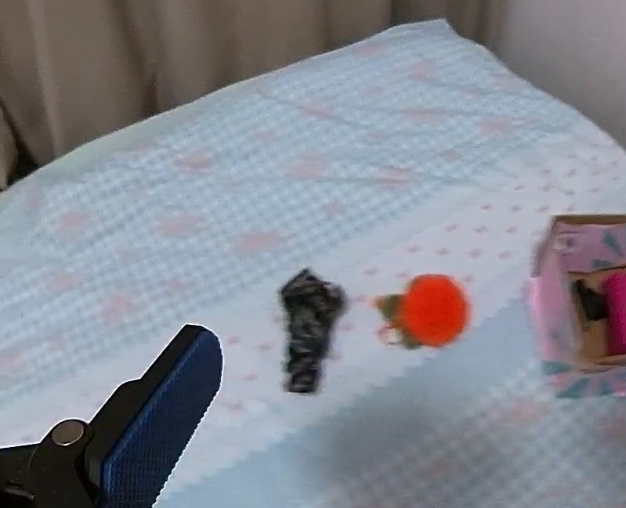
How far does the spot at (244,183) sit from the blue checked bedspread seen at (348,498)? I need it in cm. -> about 44.1 centimeters
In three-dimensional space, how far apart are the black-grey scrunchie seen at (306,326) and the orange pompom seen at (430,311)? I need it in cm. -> about 13.8 centimeters
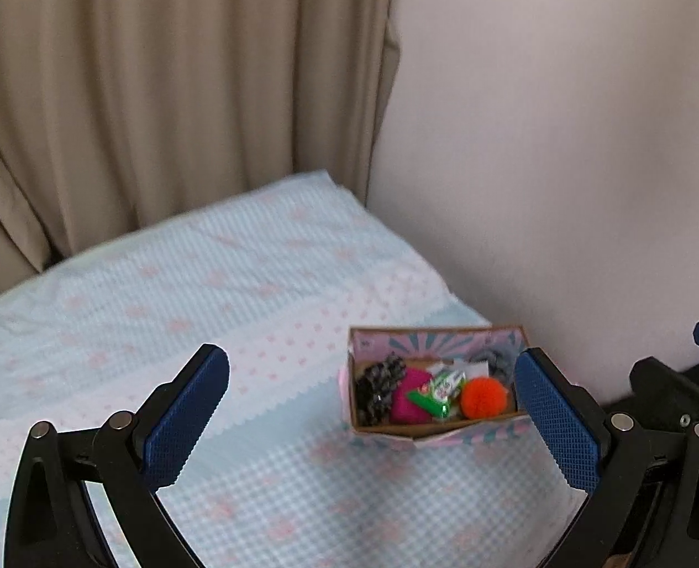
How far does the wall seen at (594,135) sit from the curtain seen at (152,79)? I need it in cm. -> about 89.4 centimeters
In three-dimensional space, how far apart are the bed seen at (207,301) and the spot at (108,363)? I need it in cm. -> about 27.5 centimeters
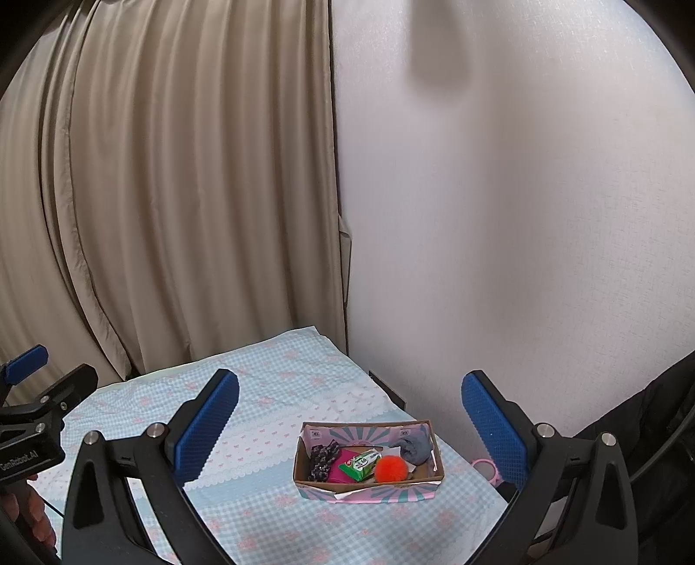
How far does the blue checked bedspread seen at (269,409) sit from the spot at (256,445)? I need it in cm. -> about 14.1 centimeters
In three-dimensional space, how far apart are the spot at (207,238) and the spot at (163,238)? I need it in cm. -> about 18.4 centimeters
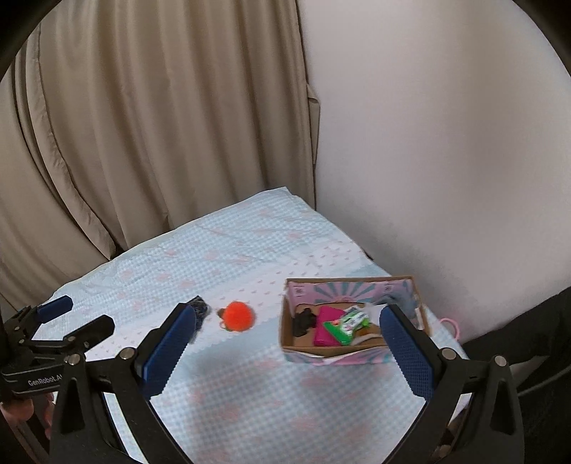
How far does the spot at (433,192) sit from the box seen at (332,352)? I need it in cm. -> about 50.3 centimeters
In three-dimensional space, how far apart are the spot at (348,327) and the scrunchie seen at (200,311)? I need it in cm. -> about 38.8 centimeters
